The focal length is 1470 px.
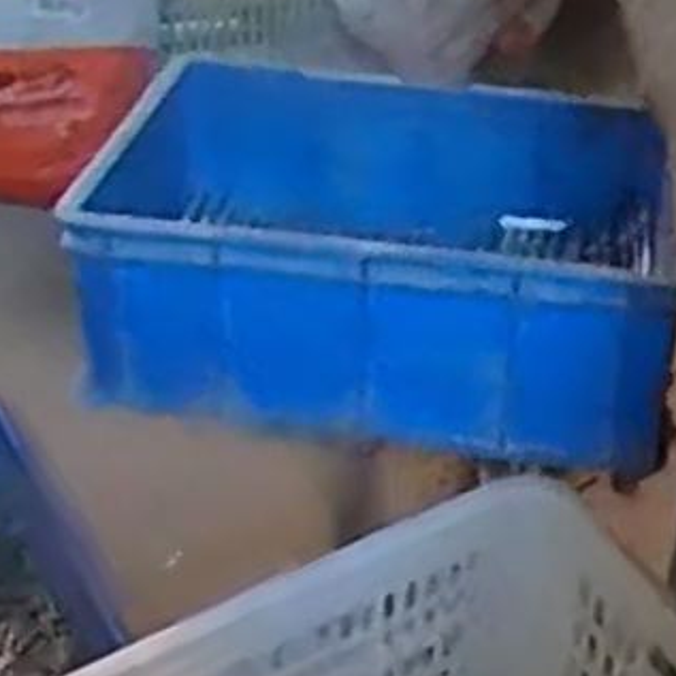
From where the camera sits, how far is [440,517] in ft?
3.165

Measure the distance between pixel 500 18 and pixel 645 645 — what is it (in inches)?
41.63

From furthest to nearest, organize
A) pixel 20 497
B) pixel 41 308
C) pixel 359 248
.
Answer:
pixel 41 308
pixel 20 497
pixel 359 248

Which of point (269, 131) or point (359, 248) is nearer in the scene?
point (359, 248)

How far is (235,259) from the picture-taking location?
35.68 inches

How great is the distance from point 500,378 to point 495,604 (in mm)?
184

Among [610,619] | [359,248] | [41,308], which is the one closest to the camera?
[359,248]

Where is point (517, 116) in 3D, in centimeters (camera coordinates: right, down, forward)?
(14.1, -17.4, 114.8)

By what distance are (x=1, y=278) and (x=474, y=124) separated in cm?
64.3

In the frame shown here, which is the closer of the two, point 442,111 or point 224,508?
point 442,111

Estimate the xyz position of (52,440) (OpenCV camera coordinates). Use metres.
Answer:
(-0.274, 0.097, 1.430)

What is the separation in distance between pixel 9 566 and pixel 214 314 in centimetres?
44.9

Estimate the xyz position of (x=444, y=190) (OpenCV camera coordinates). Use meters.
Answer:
(0.086, -0.118, 1.177)

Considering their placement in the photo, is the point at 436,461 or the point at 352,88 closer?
the point at 352,88

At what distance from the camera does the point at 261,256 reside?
0.906 metres

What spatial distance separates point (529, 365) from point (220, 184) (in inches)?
13.37

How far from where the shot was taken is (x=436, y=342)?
0.920 meters

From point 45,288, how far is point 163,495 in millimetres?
278

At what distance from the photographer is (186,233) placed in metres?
0.907

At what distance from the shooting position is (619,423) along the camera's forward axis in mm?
954

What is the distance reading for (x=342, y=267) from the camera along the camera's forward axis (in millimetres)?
901

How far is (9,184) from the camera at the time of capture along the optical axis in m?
1.626

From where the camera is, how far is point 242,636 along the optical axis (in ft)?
3.019
